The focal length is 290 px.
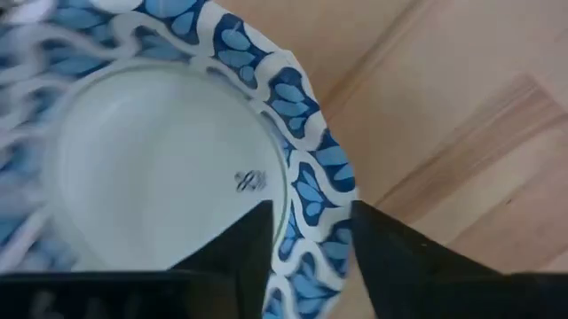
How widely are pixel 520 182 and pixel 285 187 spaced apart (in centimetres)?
12.4

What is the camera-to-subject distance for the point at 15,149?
141 mm

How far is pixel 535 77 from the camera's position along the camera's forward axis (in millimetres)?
137

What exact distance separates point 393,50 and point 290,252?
4.33 inches

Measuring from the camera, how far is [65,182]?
0.160 meters

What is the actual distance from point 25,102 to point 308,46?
137mm

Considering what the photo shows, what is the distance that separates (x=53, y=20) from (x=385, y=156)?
15.8 cm

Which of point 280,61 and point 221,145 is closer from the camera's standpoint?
point 280,61

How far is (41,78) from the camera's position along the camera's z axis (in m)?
0.130

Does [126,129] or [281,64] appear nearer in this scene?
[281,64]

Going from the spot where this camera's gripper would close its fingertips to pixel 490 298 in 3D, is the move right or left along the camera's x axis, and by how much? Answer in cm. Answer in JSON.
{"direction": "right", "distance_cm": 2.0}

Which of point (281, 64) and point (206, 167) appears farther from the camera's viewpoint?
point (206, 167)

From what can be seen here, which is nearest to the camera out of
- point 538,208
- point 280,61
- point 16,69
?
point 280,61

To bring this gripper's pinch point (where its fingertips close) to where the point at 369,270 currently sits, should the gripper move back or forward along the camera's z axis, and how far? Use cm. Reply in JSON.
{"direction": "back", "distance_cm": 2.3}

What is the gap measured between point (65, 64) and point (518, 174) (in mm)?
229

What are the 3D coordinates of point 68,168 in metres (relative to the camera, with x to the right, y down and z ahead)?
(-0.122, 0.004, 0.159)

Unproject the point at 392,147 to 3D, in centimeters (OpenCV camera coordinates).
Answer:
(5.6, -0.8, 15.2)

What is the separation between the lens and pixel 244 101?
14.6 centimetres

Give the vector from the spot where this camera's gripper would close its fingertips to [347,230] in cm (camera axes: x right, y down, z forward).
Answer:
(1.3, 0.7, 0.2)

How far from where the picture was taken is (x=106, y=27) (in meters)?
0.115

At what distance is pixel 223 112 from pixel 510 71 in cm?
14.5

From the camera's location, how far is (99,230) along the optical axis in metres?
0.169

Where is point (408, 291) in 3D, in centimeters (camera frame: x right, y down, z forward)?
(2.8, 2.9, 6.5)

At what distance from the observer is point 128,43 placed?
12.6 centimetres

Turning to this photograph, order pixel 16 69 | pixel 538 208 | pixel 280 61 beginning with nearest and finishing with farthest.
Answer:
pixel 280 61, pixel 16 69, pixel 538 208

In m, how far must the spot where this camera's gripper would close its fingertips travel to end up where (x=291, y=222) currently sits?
0.032

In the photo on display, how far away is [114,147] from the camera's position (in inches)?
6.42
